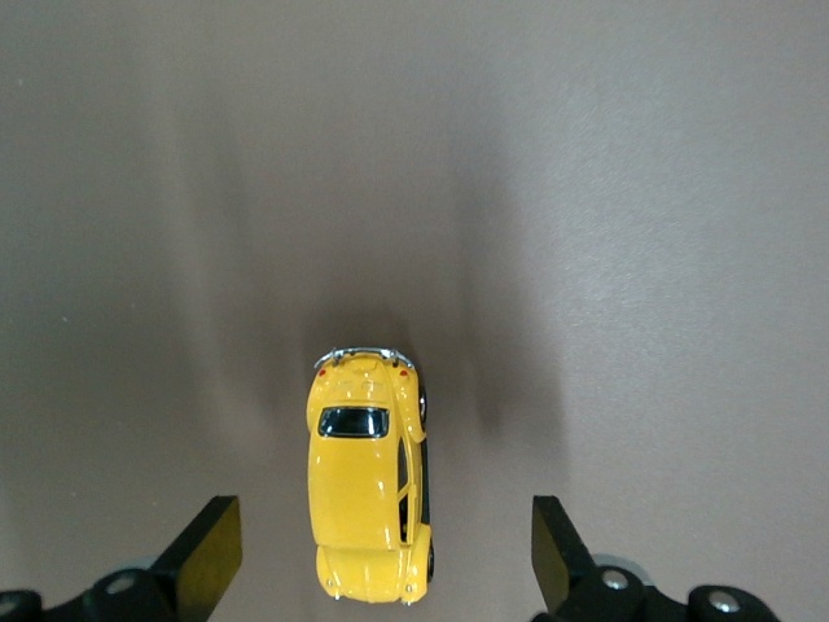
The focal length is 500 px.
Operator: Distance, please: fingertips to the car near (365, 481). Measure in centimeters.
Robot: Approximately 2.0 centimeters.
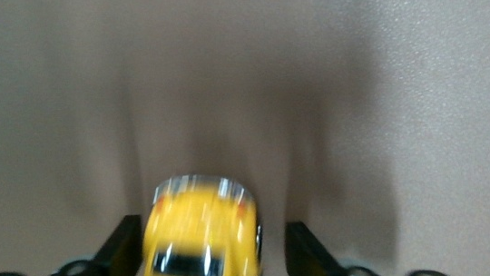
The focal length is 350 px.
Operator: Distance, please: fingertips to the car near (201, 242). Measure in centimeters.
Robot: Approximately 4.4 centimeters.
